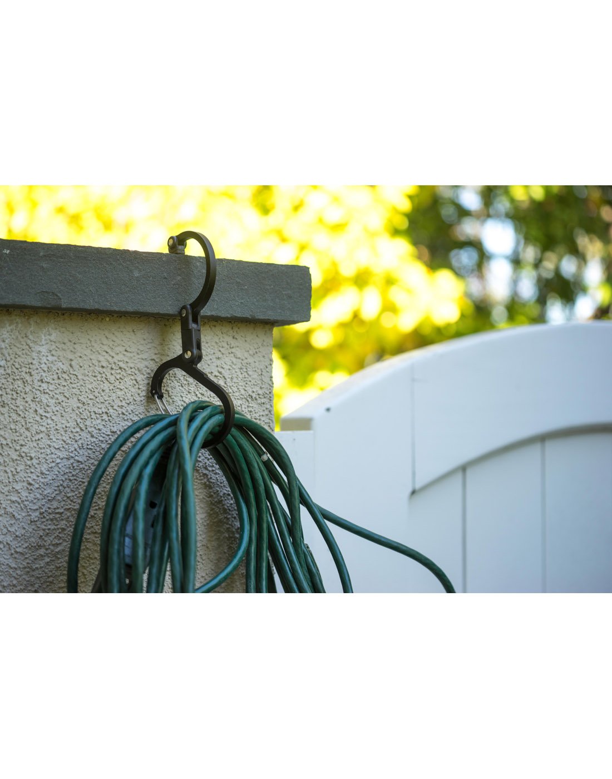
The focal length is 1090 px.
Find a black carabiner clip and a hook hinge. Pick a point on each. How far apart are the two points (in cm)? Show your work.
Black carabiner clip: at (195, 337), depth ~ 84.4 cm
Hook hinge: at (191, 336), depth ~ 84.4 cm
Difference in the image plane ~ 0.3 cm
Depth difference = 84.4 - 84.4 = 0.0 cm
Total distance = sqrt(difference in the image plane**2 + depth difference**2) = sqrt(0.3**2 + 0.0**2) = 0.3 cm
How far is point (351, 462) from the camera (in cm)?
112.1
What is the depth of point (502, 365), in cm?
124.1
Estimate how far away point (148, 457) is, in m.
0.77
